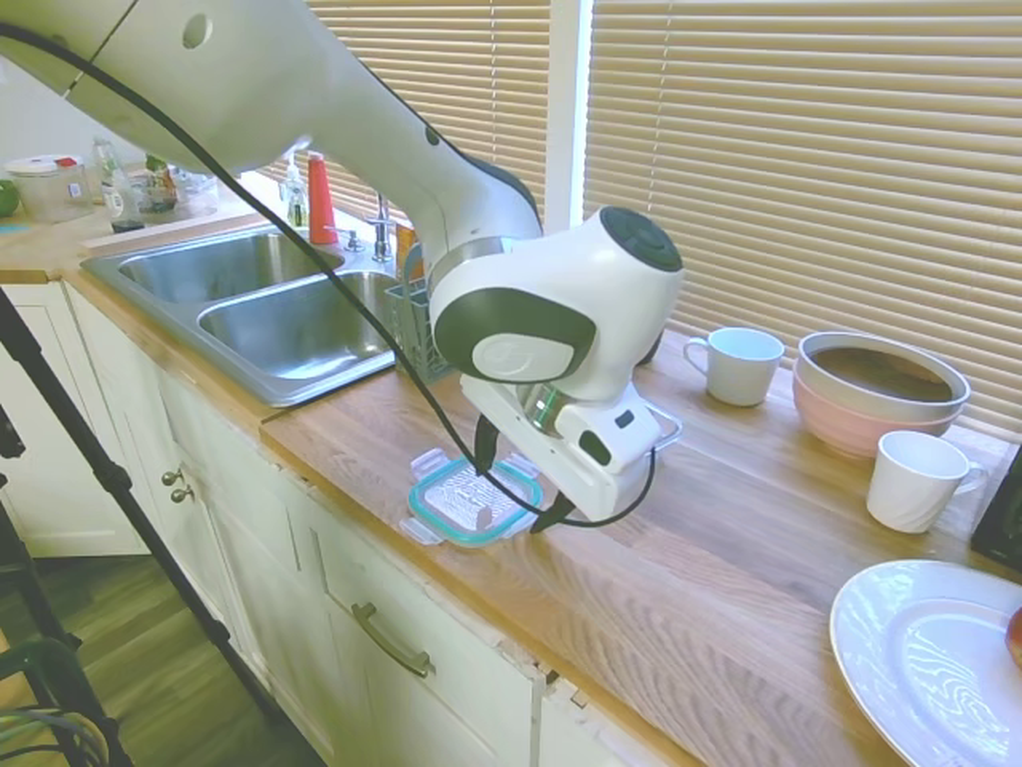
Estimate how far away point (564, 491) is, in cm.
56.6
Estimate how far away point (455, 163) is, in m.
0.45
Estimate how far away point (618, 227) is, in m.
0.41
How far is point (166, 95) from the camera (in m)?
0.26
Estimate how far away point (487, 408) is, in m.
0.60
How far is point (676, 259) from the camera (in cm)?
42.1
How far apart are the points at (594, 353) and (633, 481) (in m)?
0.13
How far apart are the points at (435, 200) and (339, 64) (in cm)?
14.6
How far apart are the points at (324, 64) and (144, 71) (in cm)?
8.1
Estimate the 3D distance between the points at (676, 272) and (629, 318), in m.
0.04
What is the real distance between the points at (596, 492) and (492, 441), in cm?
13.4
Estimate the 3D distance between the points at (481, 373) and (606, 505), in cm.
18.2
